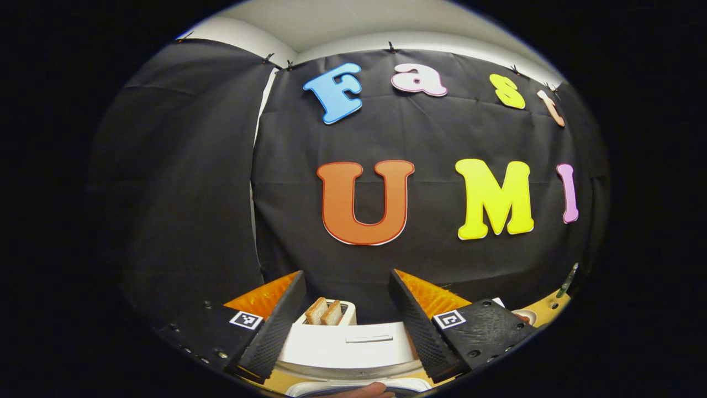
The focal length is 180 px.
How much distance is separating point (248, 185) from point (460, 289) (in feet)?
2.842

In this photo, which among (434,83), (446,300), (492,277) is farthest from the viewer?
(434,83)

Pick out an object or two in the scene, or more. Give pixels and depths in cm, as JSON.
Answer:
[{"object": "white toaster", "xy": [349, 315], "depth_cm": 35.6}]

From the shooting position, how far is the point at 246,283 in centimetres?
49.9

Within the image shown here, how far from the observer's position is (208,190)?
0.430m

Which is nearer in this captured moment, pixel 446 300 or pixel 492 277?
pixel 446 300

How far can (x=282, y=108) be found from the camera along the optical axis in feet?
2.014

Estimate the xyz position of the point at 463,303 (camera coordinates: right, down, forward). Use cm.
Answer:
(7.1, 7.4, 7.8)

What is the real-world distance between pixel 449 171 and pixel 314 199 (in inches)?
18.10

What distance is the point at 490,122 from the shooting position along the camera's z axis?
1.480 feet

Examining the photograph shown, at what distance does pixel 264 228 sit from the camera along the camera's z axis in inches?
23.11

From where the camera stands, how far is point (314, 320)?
0.299m

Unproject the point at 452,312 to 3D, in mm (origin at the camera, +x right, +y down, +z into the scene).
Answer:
(53, 68, 66)

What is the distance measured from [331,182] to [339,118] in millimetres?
274

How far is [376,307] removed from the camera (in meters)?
0.507

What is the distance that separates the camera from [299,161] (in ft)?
1.937

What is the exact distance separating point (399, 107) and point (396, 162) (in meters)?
0.245

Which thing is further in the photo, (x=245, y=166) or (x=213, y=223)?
(x=245, y=166)
